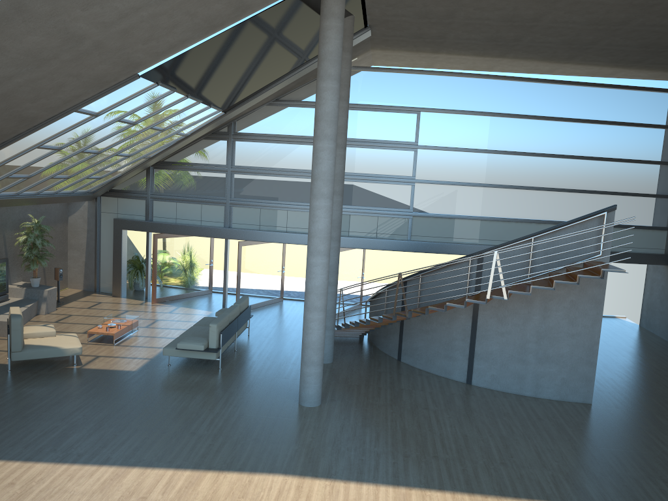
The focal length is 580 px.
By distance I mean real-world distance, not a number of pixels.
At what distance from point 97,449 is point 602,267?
804 cm

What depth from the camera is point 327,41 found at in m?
8.91

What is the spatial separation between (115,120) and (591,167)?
1206cm

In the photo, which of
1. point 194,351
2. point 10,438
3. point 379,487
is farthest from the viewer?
point 194,351

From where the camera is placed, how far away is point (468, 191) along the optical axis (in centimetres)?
1548

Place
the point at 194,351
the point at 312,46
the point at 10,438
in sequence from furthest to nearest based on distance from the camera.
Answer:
the point at 312,46, the point at 194,351, the point at 10,438

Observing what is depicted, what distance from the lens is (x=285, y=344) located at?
13094mm

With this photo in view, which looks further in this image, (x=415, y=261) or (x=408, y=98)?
(x=415, y=261)

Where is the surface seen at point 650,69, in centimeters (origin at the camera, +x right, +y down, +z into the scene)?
(826, -473, 1513)

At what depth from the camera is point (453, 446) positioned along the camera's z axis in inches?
335

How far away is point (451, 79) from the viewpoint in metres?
15.1

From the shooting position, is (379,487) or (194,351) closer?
(379,487)

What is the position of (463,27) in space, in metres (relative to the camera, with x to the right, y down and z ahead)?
(2.73, -4.71, 12.19)

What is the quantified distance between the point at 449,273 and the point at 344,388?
3.02 m

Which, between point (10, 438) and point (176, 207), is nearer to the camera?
point (10, 438)

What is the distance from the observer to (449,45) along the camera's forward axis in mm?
13849

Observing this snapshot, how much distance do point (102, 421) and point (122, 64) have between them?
5.32 meters

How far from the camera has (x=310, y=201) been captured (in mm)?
9318

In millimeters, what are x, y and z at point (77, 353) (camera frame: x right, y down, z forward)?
(-4790, 1934, 10822)

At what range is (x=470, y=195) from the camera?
15.5m

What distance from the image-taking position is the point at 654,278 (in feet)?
54.4

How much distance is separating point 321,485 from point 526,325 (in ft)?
17.3

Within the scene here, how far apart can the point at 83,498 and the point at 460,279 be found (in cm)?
735
